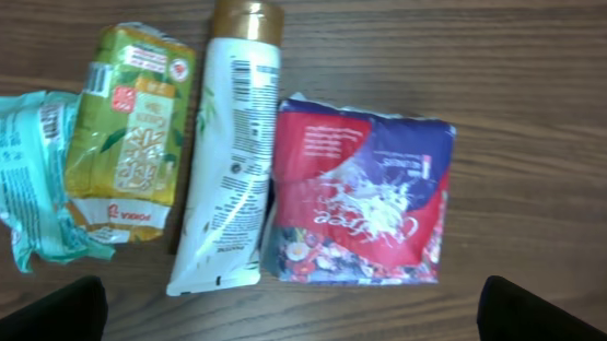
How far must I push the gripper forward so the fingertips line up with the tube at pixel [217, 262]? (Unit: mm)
134 millimeters.

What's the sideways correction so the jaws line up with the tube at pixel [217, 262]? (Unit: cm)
5.0 centimeters to the left.

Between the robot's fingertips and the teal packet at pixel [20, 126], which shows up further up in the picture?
The teal packet at pixel [20, 126].

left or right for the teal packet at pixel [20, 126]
Left.

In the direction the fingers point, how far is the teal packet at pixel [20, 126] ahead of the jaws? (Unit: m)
0.152 meters.

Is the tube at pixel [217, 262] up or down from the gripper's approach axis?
Down.

